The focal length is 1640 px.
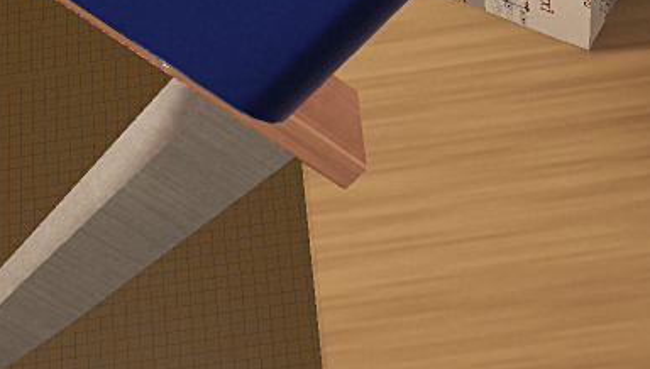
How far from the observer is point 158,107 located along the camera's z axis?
26.9cm

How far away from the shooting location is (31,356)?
1352 millimetres

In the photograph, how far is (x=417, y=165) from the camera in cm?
56.1

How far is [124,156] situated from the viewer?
0.270m

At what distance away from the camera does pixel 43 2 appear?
1514 mm

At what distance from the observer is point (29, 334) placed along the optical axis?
0.285m

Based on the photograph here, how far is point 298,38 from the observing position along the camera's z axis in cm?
23.4

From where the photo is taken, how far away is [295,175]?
4.594ft
